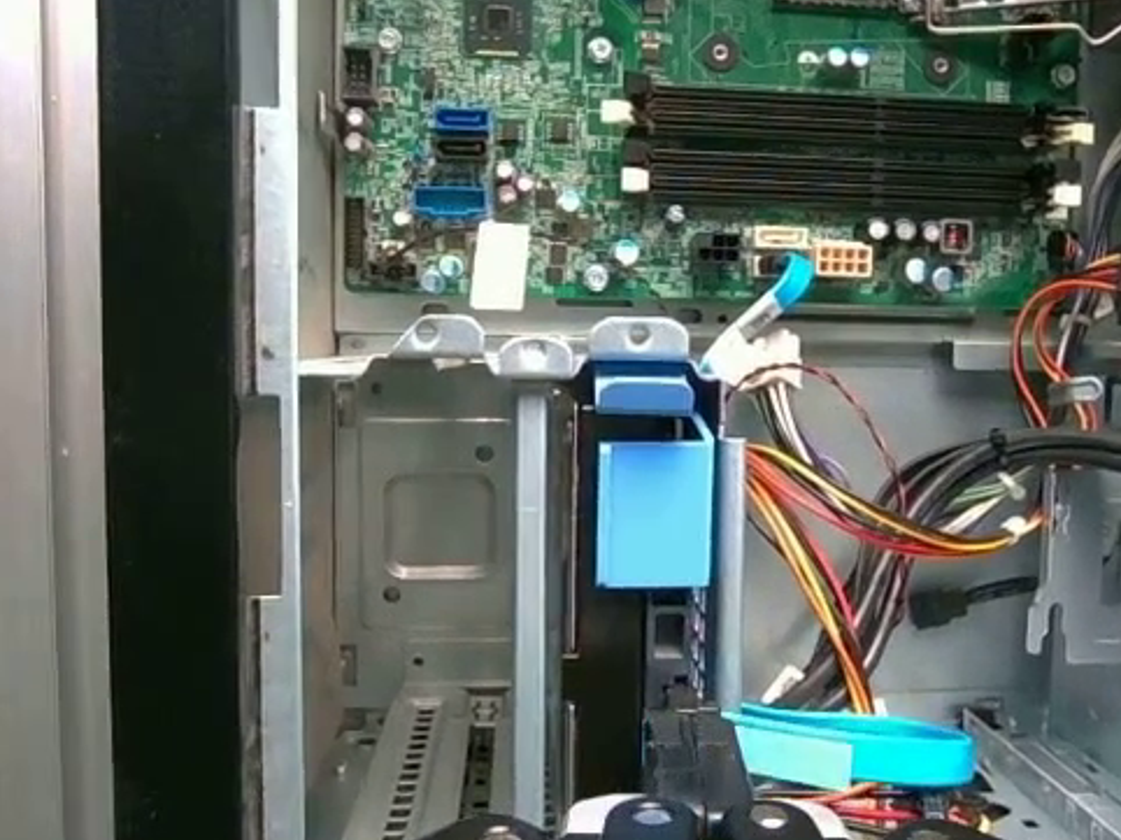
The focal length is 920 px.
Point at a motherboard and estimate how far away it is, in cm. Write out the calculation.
Position in the image: (640, 54)
Edge pixels: (343, 72), (1077, 72)
Span in pixels = 1077 - 343 = 734 px
True span: about 24.4 cm
Depth = focal length * true span / span in pixels = 920 * 24.4 / 734 = 30.6 cm
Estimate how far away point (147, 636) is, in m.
0.139
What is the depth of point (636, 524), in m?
0.163
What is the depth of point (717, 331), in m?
0.316
